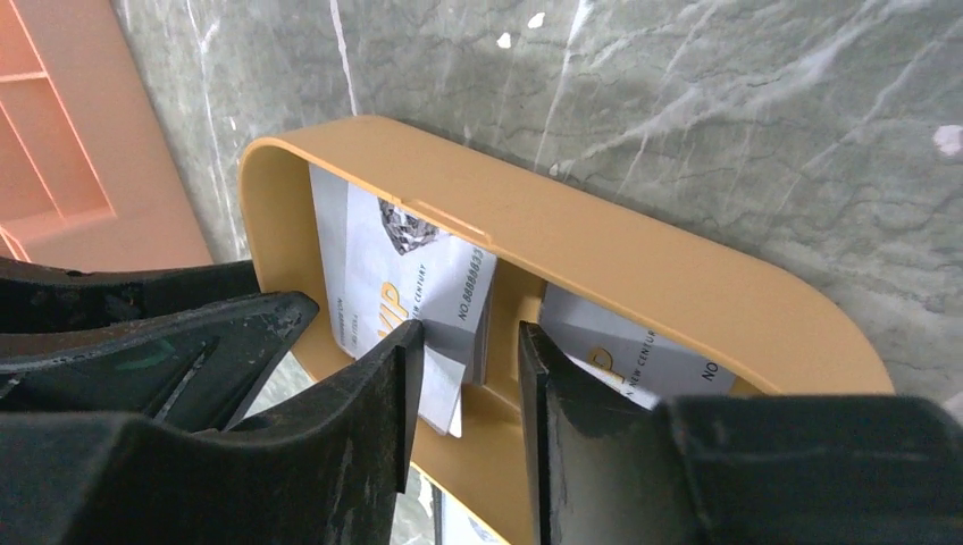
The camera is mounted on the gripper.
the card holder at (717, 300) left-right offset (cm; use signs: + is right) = 4.8
